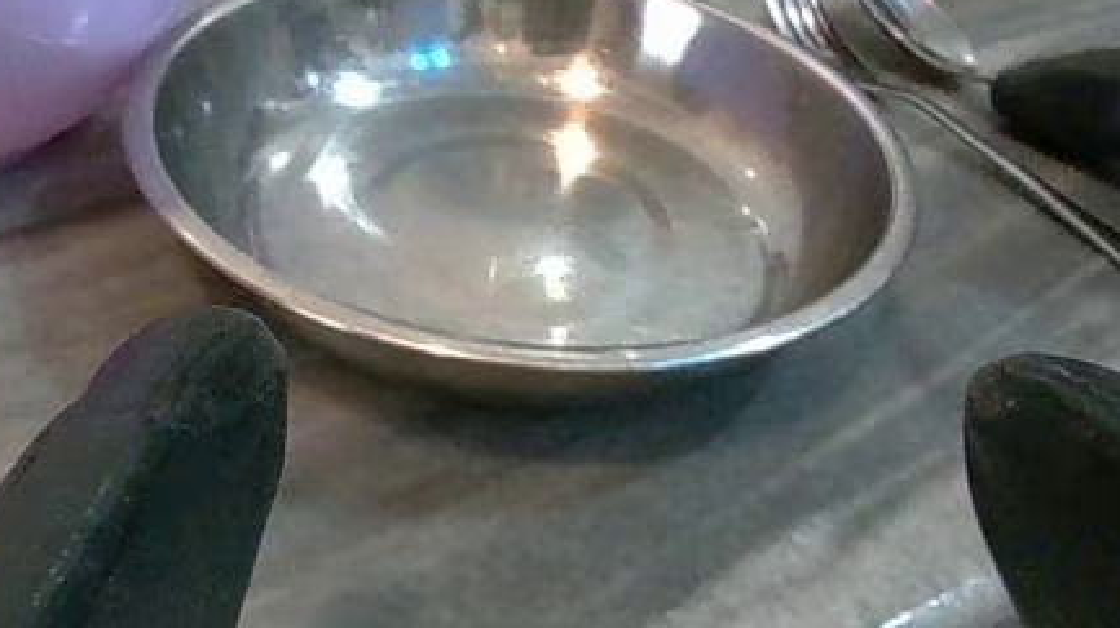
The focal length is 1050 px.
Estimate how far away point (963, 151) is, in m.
0.288
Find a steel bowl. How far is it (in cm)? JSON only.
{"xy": [505, 177], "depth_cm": 24.0}
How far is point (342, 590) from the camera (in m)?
0.159
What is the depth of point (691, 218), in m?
0.243
